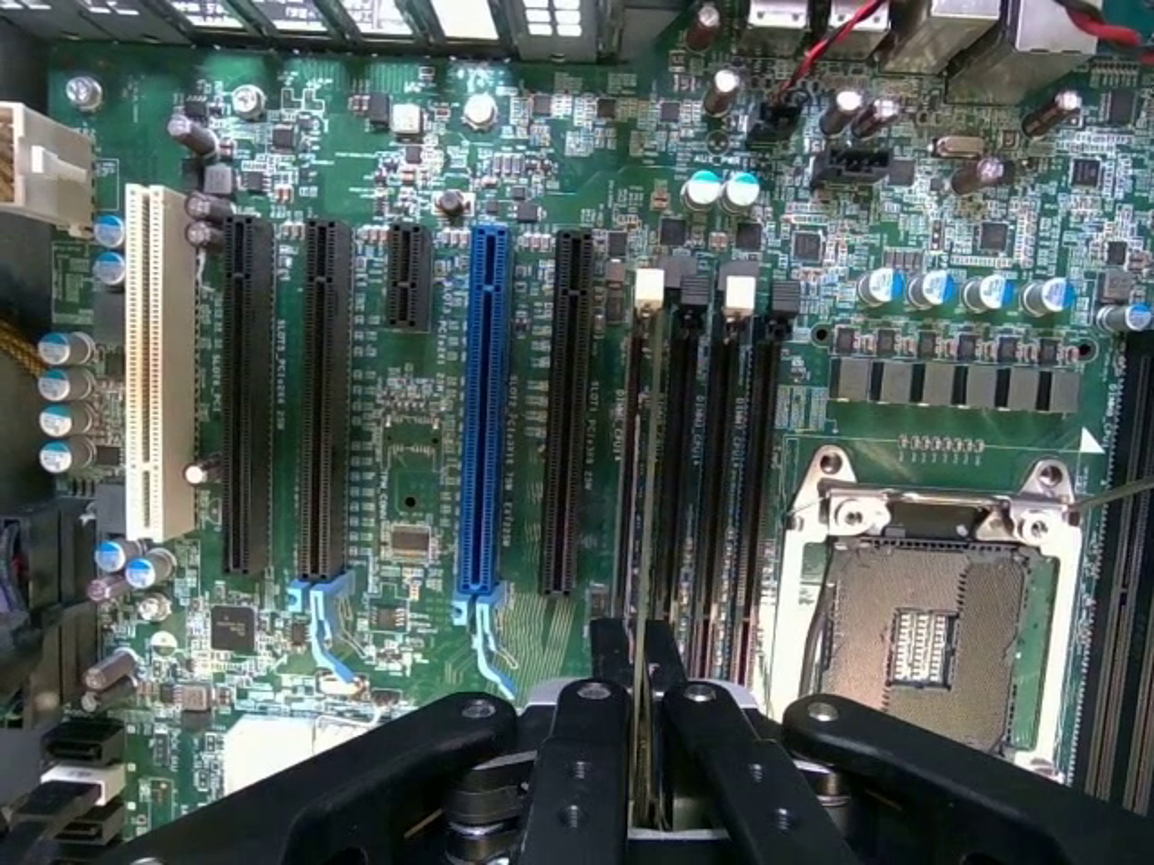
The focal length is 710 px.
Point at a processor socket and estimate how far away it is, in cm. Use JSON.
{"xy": [922, 615], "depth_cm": 18.3}
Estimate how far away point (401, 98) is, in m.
0.176
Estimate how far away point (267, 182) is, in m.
0.179
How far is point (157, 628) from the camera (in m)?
0.191
